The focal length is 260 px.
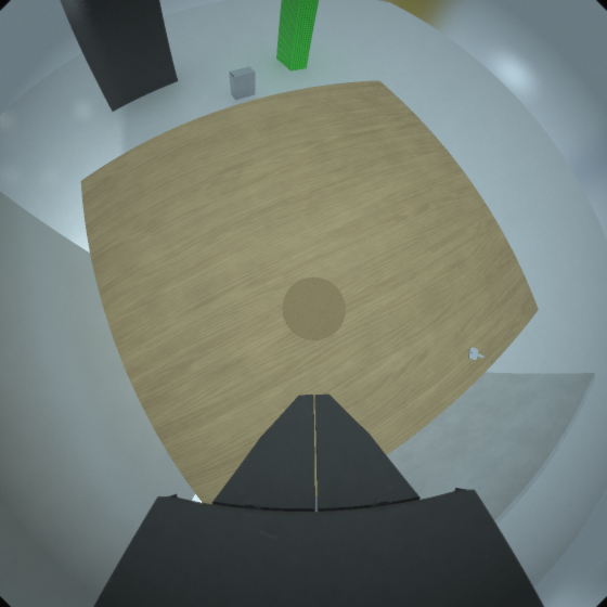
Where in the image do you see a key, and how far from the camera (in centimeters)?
[474,353], 44.5 centimeters

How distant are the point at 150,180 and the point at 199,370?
39.0 centimetres

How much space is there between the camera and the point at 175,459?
0.350m

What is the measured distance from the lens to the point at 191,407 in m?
0.372

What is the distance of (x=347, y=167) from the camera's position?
1.600 ft

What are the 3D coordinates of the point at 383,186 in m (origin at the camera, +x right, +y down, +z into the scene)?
(0.165, -0.241, 0.489)

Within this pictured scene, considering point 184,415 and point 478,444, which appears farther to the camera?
point 478,444

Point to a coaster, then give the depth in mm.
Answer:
(313, 308), 421 mm

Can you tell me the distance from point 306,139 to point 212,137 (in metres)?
0.204

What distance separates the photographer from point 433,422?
74.8 centimetres

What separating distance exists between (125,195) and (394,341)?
1.956ft

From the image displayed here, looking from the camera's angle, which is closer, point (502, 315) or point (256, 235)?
point (256, 235)

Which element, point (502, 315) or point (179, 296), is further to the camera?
point (502, 315)

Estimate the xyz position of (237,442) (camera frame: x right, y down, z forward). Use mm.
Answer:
(-105, 223, 371)

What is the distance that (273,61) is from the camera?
4.787 feet

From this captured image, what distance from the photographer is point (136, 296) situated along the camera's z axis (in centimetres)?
39.1

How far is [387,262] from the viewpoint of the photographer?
1.500 feet

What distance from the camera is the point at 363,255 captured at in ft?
1.489

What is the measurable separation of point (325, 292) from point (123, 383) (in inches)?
23.53
